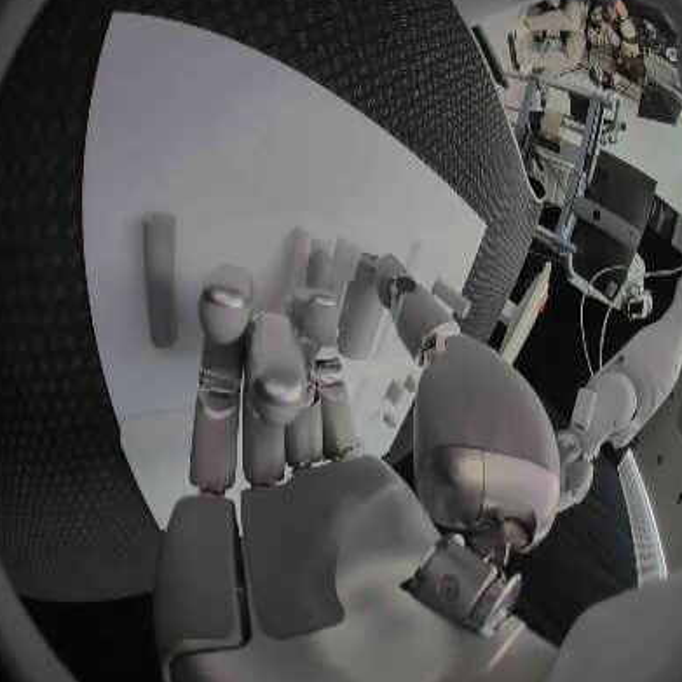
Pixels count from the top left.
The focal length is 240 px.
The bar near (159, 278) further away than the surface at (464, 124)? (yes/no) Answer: No
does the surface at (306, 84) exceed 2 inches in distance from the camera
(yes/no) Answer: Yes
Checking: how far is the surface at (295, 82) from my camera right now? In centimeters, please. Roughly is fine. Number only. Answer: 9
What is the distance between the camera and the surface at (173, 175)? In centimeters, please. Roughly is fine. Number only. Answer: 8
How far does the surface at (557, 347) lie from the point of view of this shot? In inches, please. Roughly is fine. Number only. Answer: 78
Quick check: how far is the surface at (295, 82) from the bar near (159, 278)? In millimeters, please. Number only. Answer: 100
